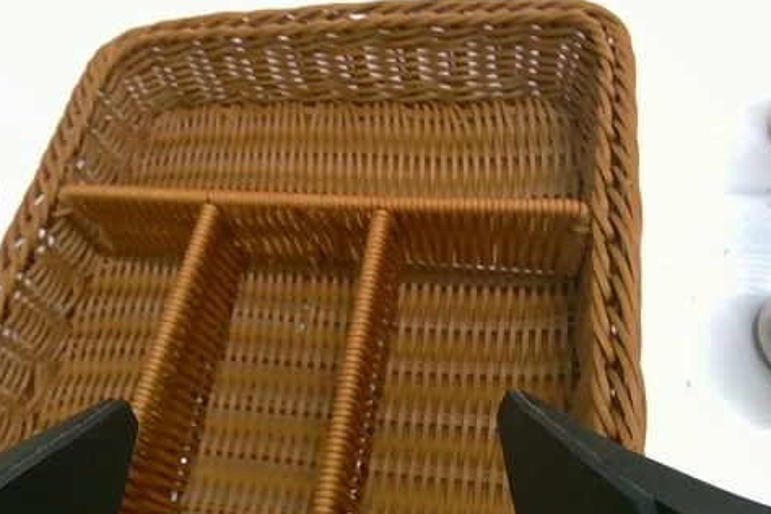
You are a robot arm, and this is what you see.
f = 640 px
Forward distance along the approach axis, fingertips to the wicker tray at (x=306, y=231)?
15.2 centimetres
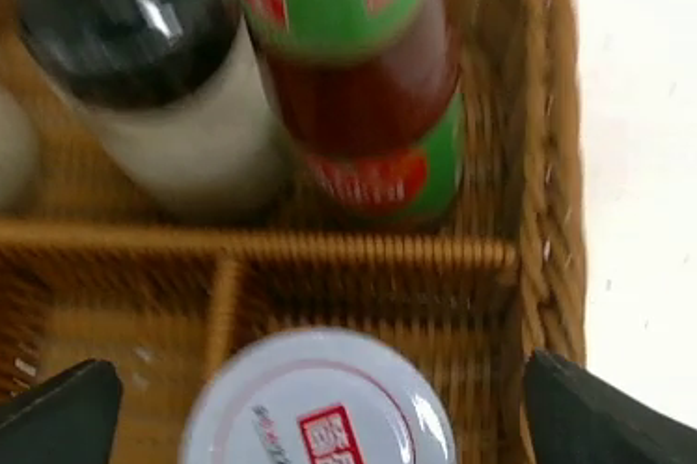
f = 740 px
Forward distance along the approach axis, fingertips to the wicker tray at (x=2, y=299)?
7.2 centimetres
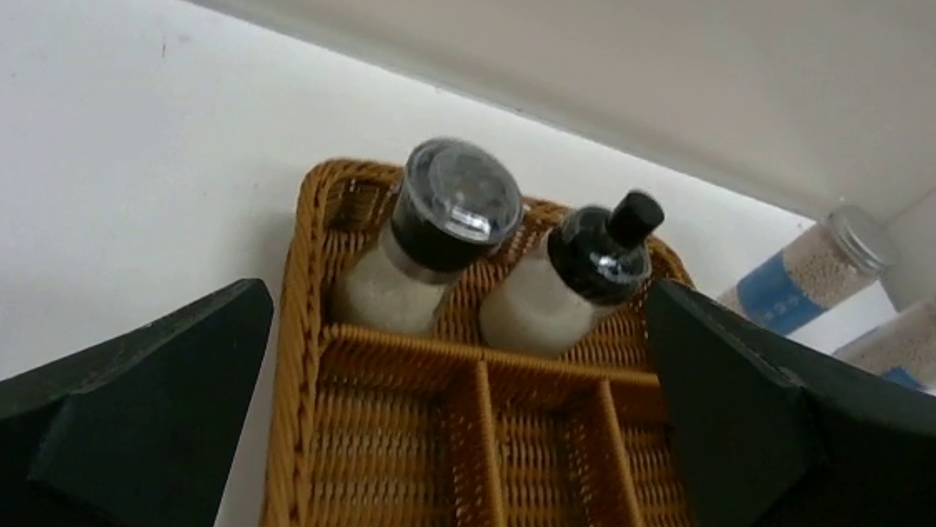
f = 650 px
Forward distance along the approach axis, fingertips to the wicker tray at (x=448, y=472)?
3.9 centimetres
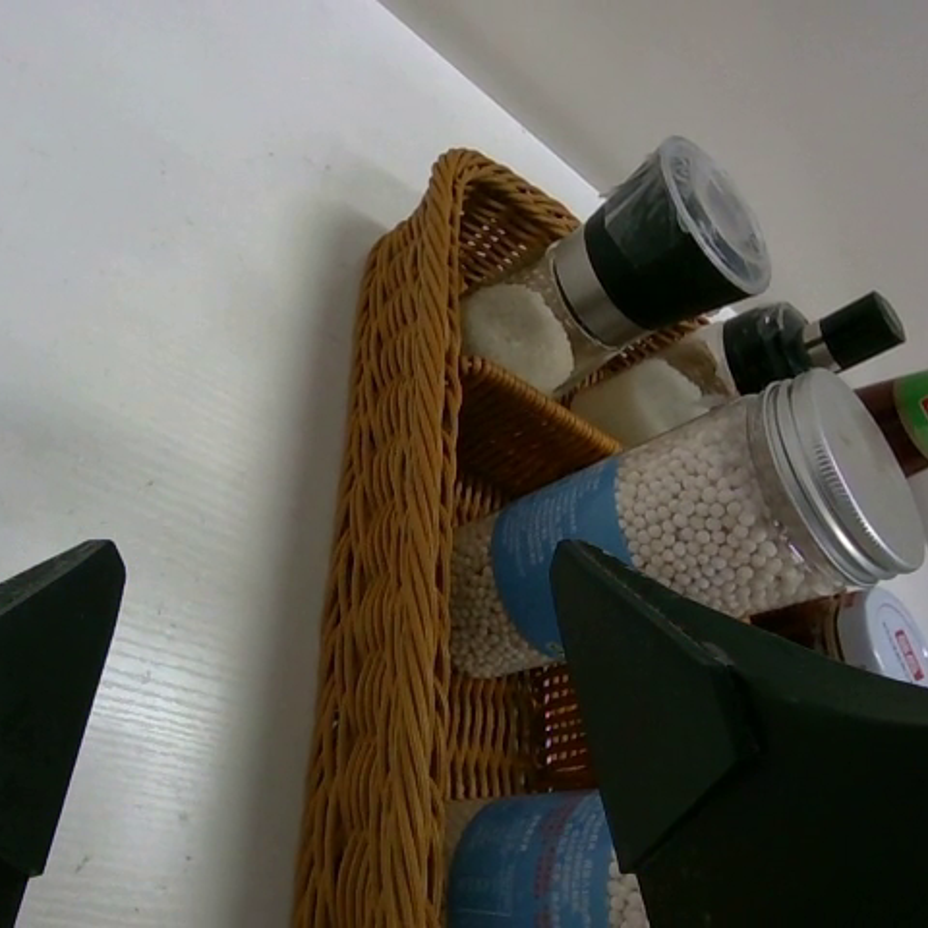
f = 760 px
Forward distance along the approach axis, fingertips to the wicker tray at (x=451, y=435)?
8.6 centimetres
